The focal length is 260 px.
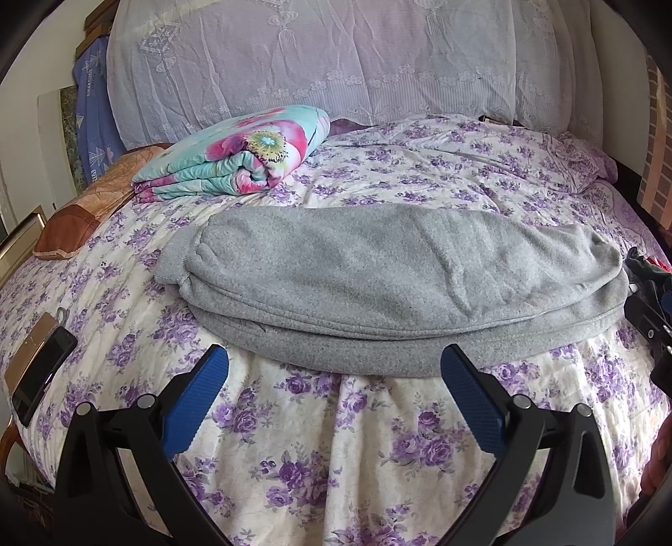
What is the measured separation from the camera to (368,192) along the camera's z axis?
1.458ft

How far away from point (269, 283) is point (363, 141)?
57.8cm

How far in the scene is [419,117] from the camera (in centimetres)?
61.4

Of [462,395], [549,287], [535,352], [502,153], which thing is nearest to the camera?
[462,395]

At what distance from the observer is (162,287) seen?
26.6 centimetres

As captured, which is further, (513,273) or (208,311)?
(513,273)

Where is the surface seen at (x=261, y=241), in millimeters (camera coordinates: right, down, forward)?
(-78, -36, 266)

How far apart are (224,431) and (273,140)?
18.55 inches

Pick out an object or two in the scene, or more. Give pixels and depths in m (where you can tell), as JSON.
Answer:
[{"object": "phone", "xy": [42, 373]}, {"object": "folded floral quilt", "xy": [235, 155], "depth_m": 0.425}, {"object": "purple-flowered bedspread", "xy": [336, 440], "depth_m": 0.144}]

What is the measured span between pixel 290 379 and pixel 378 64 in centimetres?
81.2

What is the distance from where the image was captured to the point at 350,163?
0.569 meters

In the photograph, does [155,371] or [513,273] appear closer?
[155,371]

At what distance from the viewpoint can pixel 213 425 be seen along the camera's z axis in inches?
6.16

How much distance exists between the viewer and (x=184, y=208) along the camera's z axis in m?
0.429

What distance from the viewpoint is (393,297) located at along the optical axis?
0.220 meters

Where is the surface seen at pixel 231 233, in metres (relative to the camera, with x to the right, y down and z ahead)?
(-0.108, -0.044, 0.255)

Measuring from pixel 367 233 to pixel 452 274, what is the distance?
0.361ft

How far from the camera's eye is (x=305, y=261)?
0.272 m
